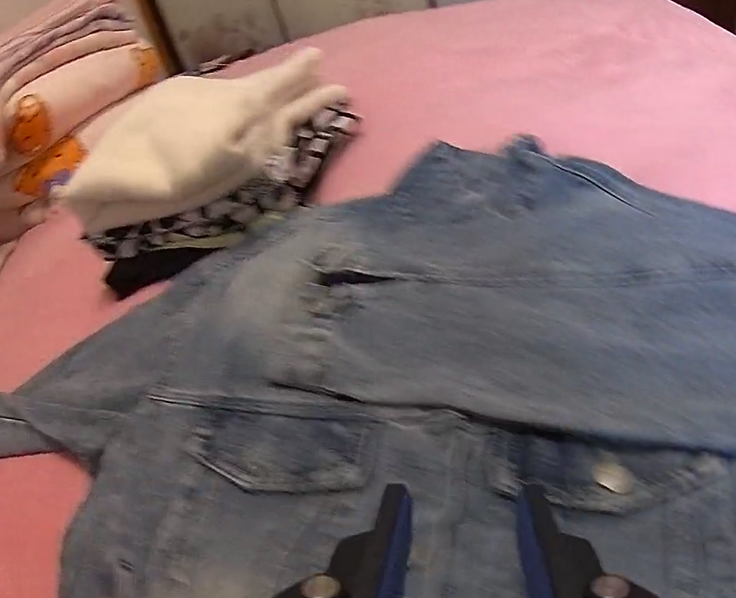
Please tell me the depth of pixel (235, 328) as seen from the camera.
I'd say 37.5 cm.
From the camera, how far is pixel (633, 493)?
Maybe 19.1 cm.
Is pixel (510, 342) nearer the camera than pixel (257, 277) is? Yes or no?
Yes
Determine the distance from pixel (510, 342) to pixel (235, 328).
Just about 21.7 cm.
